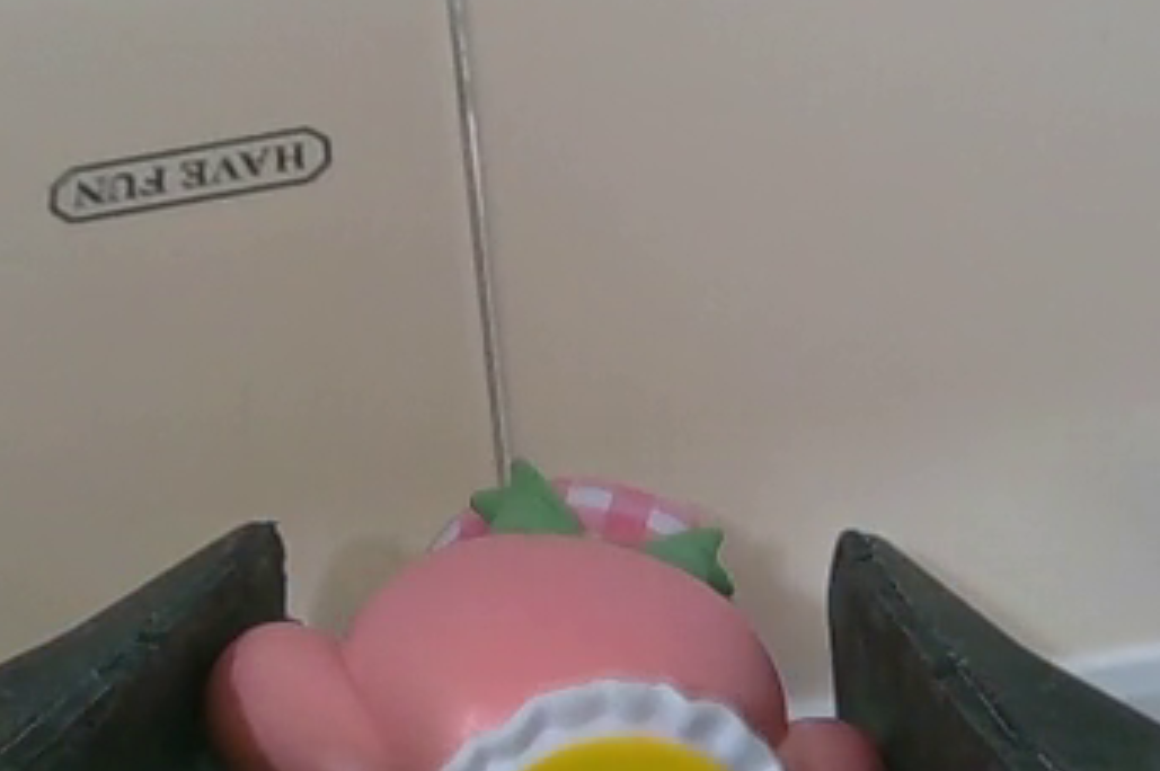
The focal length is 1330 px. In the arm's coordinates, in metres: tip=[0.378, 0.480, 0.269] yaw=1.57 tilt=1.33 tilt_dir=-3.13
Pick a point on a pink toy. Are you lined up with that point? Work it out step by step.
Pink toy: pixel (549, 762)
Where the gripper would land, going straight down: (556, 563)
Gap right in the image ≈ 0.004 m
Gap up in the image ≈ -0.030 m
Image right, in the arm's axes = (cos(yaw), sin(yaw)) = (cos(1.57), sin(1.57)) = (0.001, 1.000)
Image up, in the arm's axes = (-sin(yaw), cos(yaw)) = (-1.000, 0.001)
Move = gap right × image right + gap up × image up = 0.004 × (0.001, 1.000) + (-0.030) × (-1.000, 0.001) = (0.030, 0.004) m
New position = tip + move = (0.378, 0.480) + (0.030, 0.004) = (0.408, 0.484) m
Distance to move = √(0.030² + 0.004²) = 0.030 m
Lined up (within 0.02 m)? 0.030 ≥ 0.02, so no
